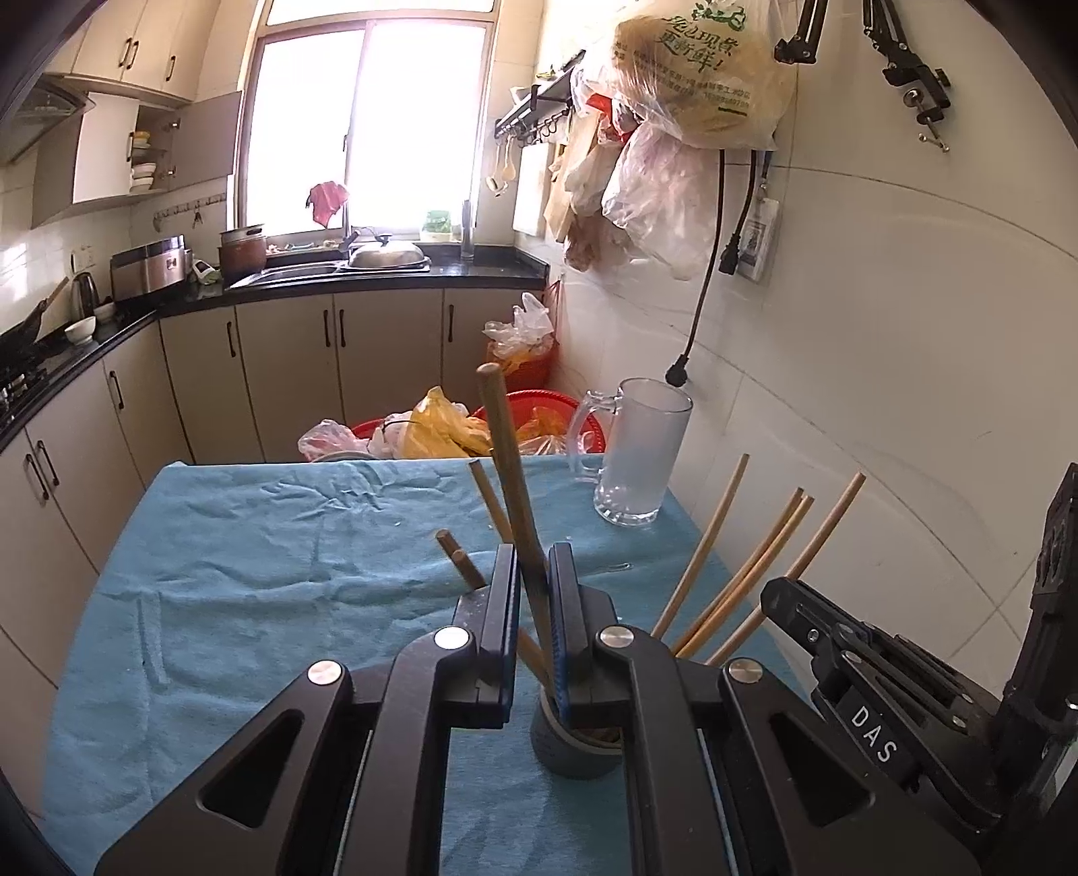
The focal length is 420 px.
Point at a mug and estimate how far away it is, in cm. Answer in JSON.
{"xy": [649, 412], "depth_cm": 39.3}
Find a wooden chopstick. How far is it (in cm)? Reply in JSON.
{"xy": [750, 624], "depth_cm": 16.3}
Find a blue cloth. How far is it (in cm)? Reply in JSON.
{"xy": [241, 576], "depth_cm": 31.4}
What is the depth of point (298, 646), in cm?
27.4
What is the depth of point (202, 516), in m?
0.361
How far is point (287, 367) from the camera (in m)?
1.233
